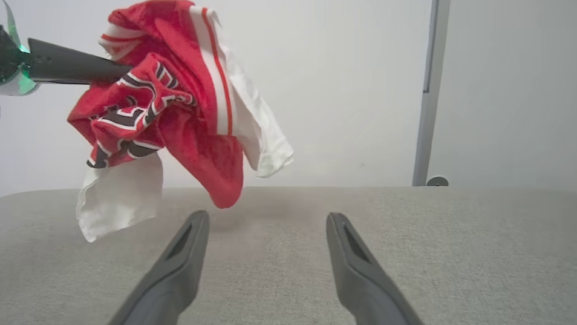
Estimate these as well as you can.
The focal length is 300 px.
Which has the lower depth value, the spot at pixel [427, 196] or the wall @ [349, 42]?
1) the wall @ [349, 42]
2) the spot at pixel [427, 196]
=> 2
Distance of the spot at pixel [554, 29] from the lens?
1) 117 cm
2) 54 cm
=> 2
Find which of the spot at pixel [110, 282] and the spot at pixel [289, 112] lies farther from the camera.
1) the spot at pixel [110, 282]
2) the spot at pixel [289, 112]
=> 2
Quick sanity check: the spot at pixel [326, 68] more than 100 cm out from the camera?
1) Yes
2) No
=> 2
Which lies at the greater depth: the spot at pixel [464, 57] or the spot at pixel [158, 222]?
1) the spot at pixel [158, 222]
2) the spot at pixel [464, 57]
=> 2
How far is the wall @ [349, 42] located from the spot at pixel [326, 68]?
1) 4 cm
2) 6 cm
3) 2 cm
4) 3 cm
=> 2
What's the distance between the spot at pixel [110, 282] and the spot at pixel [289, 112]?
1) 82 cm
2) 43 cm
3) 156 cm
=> 2
